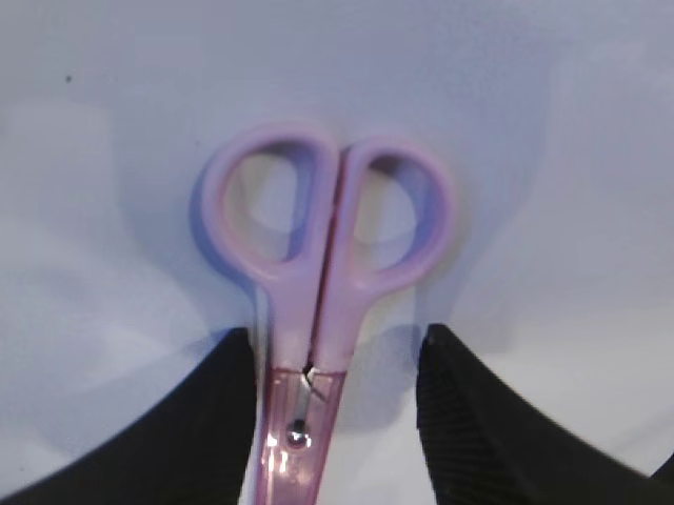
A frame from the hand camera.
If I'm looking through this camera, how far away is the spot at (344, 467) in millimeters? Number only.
135
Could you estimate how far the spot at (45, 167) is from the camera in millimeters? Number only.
104
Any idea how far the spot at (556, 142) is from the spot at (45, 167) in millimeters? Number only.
107
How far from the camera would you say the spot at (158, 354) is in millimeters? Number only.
120
